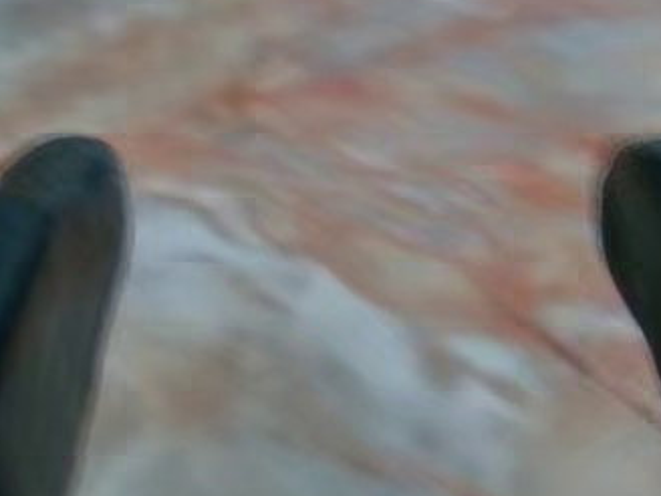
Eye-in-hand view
Q: distance from the spot at pixel (258, 273) to the spot at pixel (323, 490) (inches)? Format: JSON
A: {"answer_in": 3.0}
Q: How far away from the viewer does the spot at pixel (258, 273) sit (inches)? Format: JSON
A: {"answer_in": 9.1}
Q: What depth would a depth sensor at the camera report for the spot at pixel (323, 490) (inches)? Format: JSON
A: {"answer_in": 6.7}
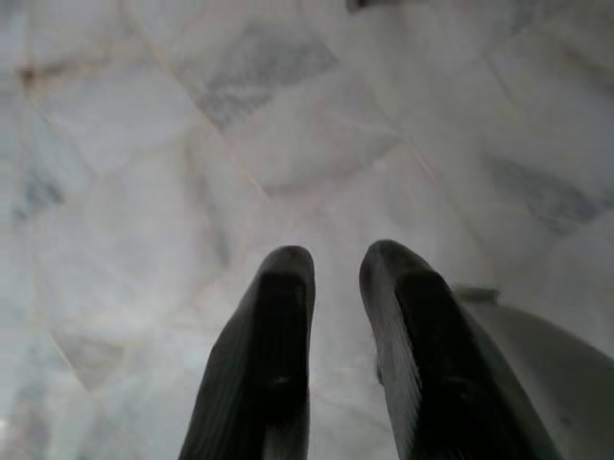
Q: distance from the spot at pixel (113, 92) to the spot at pixel (95, 65) (inches)? Format: JSON
A: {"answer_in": 3.1}
Q: How far away from the viewer does the spot at pixel (57, 385) sit (inches)? Format: JSON
A: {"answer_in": 26.0}
Q: What depth would a depth sensor at the camera report for the spot at pixel (17, 107) (inches)? Format: JSON
A: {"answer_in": 30.9}
